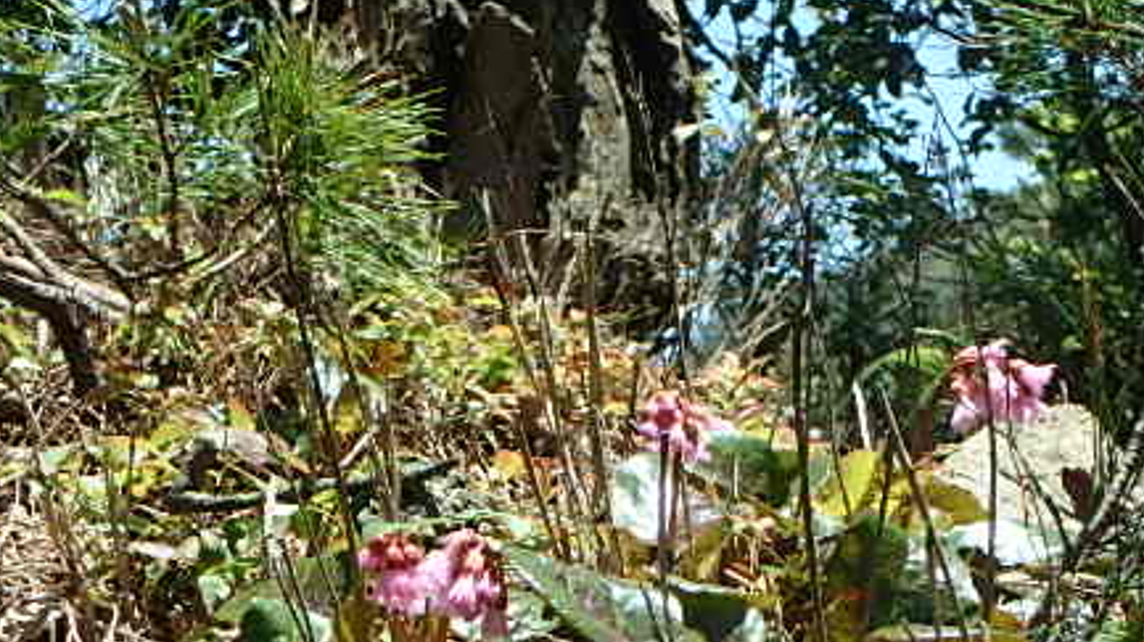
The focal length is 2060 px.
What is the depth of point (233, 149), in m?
1.161
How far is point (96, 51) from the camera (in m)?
1.126
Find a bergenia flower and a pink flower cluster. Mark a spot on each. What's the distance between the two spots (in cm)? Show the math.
Bergenia flower: pixel (997, 387), depth ≈ 92.3 cm
Pink flower cluster: pixel (439, 579), depth ≈ 86.1 cm
Offset in the image plane ≈ 26.0 cm
Depth offset = 92.3 - 86.1 = 6.2 cm
Distance = √(offset in the image plane² + depth offset²) = √(26.0² + 6.2²) = 26.7 cm
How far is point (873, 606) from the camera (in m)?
0.914
